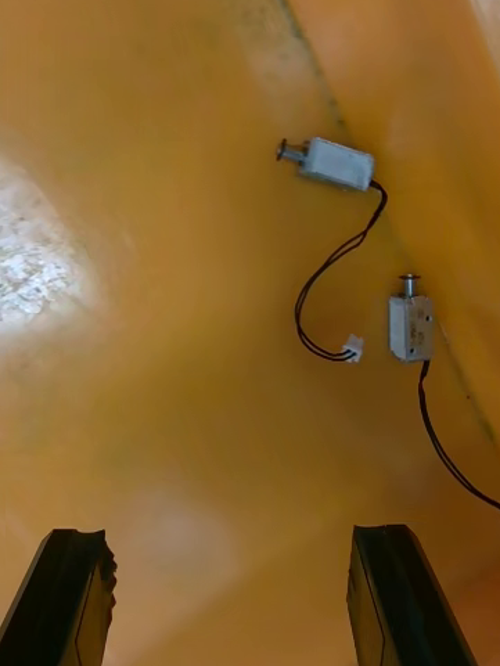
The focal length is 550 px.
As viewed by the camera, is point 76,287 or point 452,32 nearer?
point 452,32

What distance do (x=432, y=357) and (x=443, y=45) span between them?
106mm

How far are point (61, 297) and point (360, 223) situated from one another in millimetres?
96

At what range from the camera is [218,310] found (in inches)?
6.67

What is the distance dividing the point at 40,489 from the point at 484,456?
153 mm

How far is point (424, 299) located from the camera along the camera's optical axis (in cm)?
17.6

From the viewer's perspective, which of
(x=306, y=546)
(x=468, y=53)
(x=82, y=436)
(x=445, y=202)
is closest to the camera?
(x=468, y=53)

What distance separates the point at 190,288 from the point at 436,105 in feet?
0.277

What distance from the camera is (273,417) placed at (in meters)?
0.181

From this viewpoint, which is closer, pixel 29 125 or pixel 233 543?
pixel 29 125

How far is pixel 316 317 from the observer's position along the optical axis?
17.7cm

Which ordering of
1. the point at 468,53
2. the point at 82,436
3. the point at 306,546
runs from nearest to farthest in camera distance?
the point at 468,53, the point at 82,436, the point at 306,546

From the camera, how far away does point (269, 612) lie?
19.5 cm

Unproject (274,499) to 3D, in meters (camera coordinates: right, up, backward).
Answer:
(0.008, -0.055, -0.187)

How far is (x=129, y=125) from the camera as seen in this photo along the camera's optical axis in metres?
0.152

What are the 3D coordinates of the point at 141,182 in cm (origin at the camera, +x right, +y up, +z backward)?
(-3.2, 4.4, -15.6)

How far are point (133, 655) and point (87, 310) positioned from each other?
0.381 ft

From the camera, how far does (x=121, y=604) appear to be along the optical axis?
181mm

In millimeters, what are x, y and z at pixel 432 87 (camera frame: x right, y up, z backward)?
(43, 58, -124)

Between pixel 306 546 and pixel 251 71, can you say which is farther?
pixel 306 546

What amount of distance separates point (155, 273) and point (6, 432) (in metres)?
0.065

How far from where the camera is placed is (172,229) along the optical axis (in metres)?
0.161

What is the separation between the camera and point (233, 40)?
154 mm
